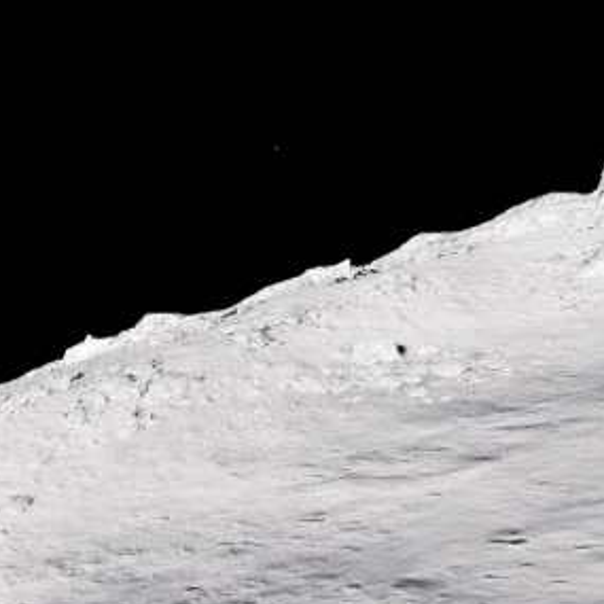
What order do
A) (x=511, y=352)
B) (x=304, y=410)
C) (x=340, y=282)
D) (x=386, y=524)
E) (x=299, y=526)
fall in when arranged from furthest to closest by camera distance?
1. (x=340, y=282)
2. (x=511, y=352)
3. (x=304, y=410)
4. (x=299, y=526)
5. (x=386, y=524)

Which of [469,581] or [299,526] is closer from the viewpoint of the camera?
[469,581]

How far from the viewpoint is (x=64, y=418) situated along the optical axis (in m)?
38.8

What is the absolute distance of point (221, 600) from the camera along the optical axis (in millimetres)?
17726

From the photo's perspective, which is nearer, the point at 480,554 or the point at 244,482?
the point at 480,554

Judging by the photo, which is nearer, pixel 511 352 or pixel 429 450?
pixel 429 450

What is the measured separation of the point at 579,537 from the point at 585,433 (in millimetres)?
8012

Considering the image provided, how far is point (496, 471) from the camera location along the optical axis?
72.8 ft

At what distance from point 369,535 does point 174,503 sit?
33.5ft

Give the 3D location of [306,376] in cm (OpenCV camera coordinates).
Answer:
(2, 356, 3758)

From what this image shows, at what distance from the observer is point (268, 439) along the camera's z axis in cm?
3152

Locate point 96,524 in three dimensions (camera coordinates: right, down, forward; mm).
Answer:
(-7843, 8019, 27015)

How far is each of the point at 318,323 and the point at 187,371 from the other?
32.6ft

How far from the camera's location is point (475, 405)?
30.9 m

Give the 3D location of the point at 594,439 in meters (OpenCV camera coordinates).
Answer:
(8.72, 3.85, 22.94)

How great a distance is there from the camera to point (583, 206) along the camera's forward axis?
66073 mm

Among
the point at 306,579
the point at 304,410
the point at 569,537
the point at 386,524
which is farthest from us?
the point at 304,410

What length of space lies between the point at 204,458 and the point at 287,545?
36.5 ft

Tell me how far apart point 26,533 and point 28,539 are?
0.64m

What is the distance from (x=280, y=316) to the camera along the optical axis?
48.2 meters

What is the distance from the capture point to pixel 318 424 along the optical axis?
32186mm

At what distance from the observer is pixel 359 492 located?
23477 mm

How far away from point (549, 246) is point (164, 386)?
33424 mm
